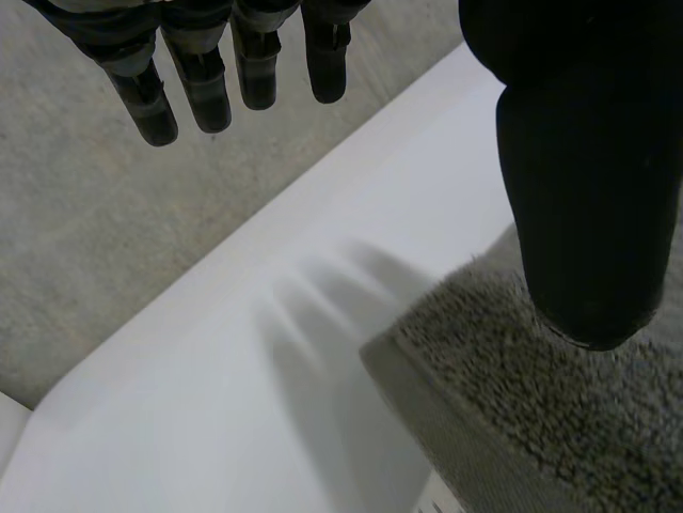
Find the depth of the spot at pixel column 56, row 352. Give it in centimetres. ~53.5 cm
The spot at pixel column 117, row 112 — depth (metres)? ~0.489 m
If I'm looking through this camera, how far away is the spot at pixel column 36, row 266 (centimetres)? ~50.2 cm
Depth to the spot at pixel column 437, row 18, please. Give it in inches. ~23.7 in
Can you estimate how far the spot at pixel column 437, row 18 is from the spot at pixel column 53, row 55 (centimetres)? ~49.1 cm
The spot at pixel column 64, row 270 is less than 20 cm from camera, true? Nope
